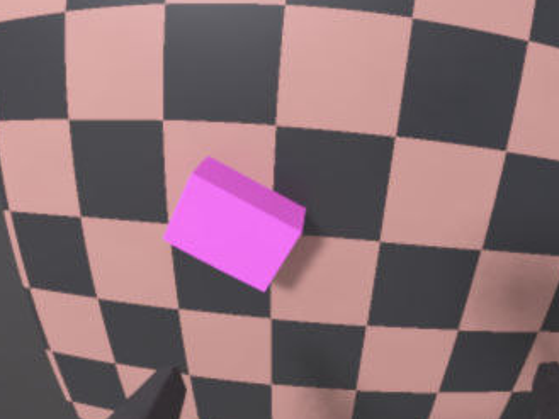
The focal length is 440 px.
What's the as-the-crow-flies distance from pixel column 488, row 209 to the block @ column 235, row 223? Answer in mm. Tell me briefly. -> I'd say 90 mm.
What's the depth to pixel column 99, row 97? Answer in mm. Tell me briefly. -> 148 mm, roughly.
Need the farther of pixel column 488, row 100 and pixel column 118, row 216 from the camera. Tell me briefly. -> It would be pixel column 118, row 216.
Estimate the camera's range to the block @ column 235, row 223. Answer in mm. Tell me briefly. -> Estimated at 141 mm.
